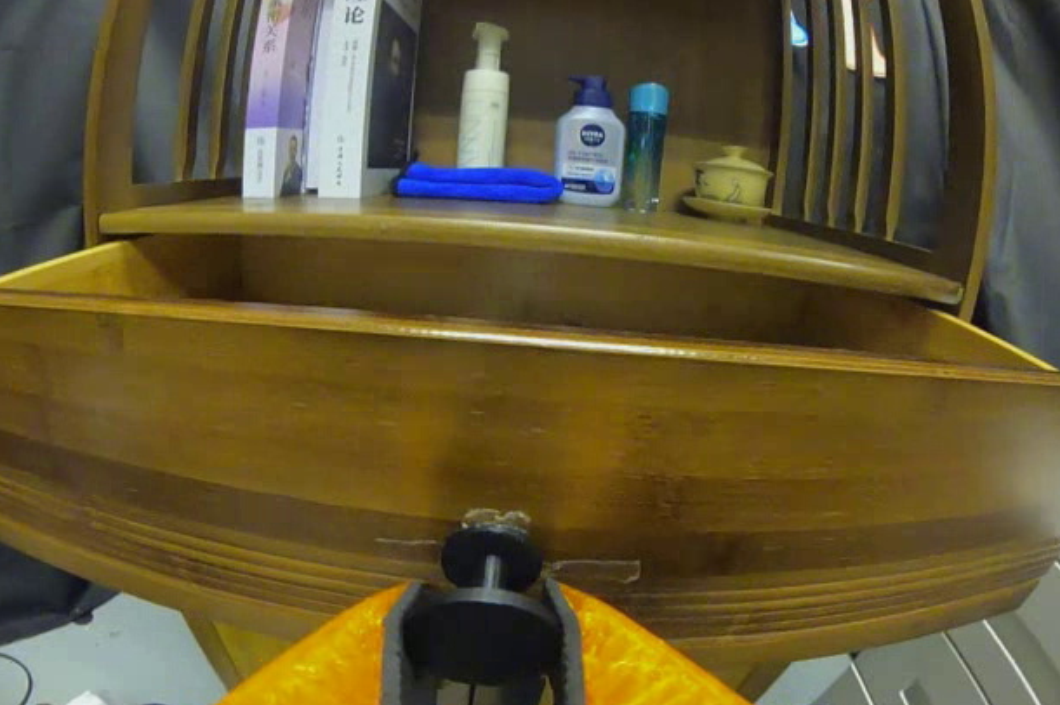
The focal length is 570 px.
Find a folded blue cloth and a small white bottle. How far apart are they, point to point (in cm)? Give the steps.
Folded blue cloth: at (478, 183), depth ≈ 44.3 cm
Small white bottle: at (591, 146), depth ≈ 46.8 cm
Offset across the image ≈ 11.2 cm
Depth offset = 46.8 - 44.3 = 2.5 cm
Straight-line distance = sqrt(offset across the image^2 + depth offset^2) = sqrt(11.2^2 + 2.5^2) = 11.5 cm
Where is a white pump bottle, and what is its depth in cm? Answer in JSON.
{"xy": [485, 99], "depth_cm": 46.5}
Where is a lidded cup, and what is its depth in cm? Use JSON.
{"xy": [732, 179], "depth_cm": 48.1}
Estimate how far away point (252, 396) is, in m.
0.14
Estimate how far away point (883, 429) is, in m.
0.13
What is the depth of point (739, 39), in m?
0.50
